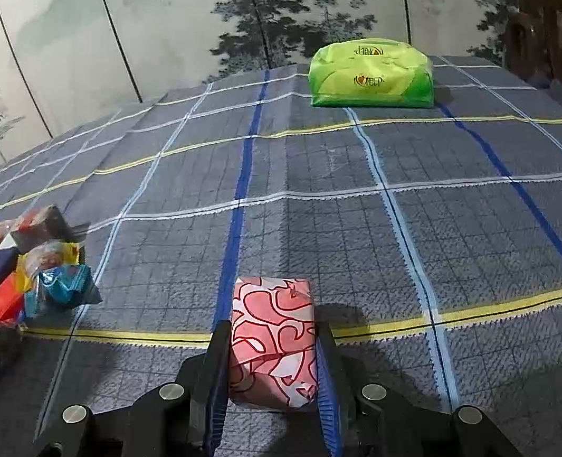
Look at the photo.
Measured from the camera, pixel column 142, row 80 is 39.6 inches away.
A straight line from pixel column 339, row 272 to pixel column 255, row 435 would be 3.6 inches long.
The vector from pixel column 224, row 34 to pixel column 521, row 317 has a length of 41.9 inches.
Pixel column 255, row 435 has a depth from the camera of 4.4 inches.
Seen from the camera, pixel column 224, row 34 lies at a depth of 35.4 inches.
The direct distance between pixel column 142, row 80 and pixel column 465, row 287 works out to 46.7 inches.
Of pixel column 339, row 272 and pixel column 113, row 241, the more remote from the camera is pixel column 113, row 241.
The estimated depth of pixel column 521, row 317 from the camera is 4.8 inches.
